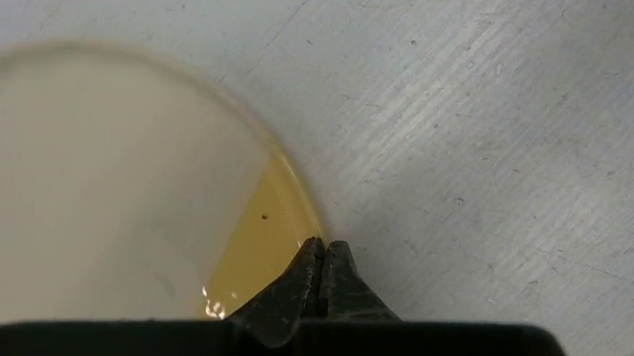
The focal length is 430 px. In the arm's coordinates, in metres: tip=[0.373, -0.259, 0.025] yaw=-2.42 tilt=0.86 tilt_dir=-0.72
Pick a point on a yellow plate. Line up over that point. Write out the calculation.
Yellow plate: at (152, 203)
Spot straight below the gripper: (334, 245)
Gap right in the picture: about -0.073 m
Gap up in the picture: about 0.015 m
Picture right, in the arm's axes = (cos(yaw), sin(yaw)) = (cos(-2.42), sin(-2.42)) = (-0.751, -0.661)
Picture up, in the arm's axes = (-sin(yaw), cos(yaw)) = (0.661, -0.751)
Move = gap right * picture right + gap up * picture up = -0.073 * (-0.751, -0.661) + 0.015 * (0.661, -0.751) = (0.065, 0.037) m
Goal = tip + move = (0.373, -0.259) + (0.065, 0.037) = (0.438, -0.222) m
Length of the move = sqrt(0.065^2 + 0.037^2) = 0.075 m
Lined up before moving (within 0.02 m)? 0.075 >= 0.02, so no
